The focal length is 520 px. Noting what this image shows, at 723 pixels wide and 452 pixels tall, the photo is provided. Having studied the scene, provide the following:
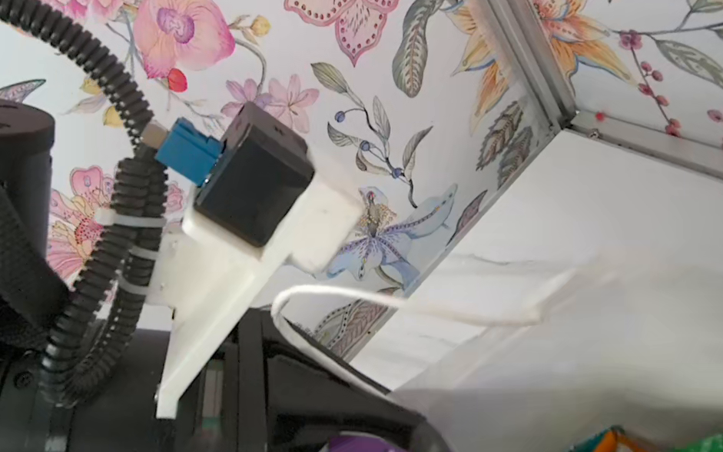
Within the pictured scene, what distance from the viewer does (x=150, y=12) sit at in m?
0.43

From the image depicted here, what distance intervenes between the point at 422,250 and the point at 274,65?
12.15 inches

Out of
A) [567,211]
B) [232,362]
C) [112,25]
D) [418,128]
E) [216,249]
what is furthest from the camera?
[418,128]

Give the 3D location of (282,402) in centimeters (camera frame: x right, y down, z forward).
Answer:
(-2.9, 5.6, 18.6)

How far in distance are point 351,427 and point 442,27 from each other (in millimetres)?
470

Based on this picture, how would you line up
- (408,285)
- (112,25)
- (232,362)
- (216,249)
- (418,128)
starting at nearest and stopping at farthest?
1. (216,249)
2. (232,362)
3. (112,25)
4. (418,128)
5. (408,285)

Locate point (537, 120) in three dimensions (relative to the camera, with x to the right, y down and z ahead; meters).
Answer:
(0.227, -0.133, 0.691)

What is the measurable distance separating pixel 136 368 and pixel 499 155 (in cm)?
57.9

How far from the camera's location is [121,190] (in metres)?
0.15

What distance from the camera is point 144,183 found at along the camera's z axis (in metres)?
0.15

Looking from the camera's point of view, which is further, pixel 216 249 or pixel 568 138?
pixel 568 138

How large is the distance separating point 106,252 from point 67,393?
44mm

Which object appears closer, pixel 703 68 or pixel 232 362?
pixel 232 362

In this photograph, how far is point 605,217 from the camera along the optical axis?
0.54 meters

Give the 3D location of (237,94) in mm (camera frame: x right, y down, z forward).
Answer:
(-125, -124, 494)

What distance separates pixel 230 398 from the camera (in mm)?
178

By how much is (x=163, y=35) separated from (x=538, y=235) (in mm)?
422

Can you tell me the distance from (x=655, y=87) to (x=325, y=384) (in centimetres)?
49.1

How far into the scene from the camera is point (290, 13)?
0.49 meters

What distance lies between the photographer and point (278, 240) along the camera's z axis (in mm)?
157

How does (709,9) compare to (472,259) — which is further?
(472,259)

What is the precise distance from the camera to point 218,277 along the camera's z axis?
166 millimetres

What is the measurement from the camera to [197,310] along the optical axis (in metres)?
0.17
